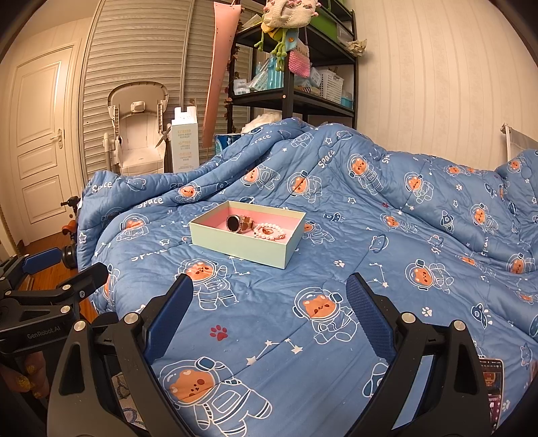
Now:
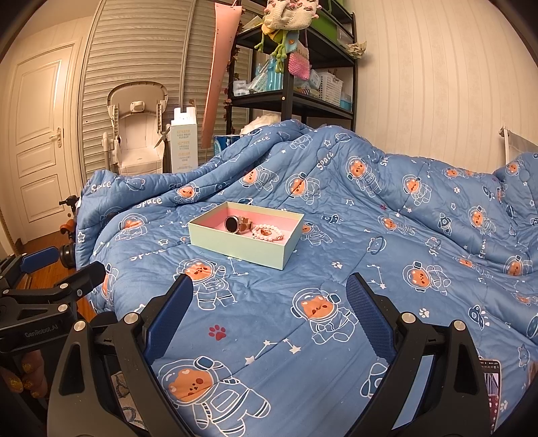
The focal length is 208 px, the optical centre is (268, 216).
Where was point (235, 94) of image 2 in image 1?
[236, 93]
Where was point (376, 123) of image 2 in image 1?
[377, 121]
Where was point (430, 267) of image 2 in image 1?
[433, 265]
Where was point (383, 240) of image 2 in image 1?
[385, 239]
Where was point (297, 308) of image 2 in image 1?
[299, 308]
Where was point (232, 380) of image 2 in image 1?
[233, 381]
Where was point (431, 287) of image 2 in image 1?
[434, 286]
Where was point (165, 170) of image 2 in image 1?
[166, 170]
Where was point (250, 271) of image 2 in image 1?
[252, 270]
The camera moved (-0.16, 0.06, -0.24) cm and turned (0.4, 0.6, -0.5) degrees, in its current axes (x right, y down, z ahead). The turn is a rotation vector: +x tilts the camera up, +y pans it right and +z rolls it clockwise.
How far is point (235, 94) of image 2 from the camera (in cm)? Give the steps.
In image 1: (236, 93)
Lens distortion: too large to triangulate
Depth ~ 105.5 cm
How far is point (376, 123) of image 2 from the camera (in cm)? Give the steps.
In image 1: (377, 121)
Lens distortion: too large to triangulate
Depth ~ 123.0 cm
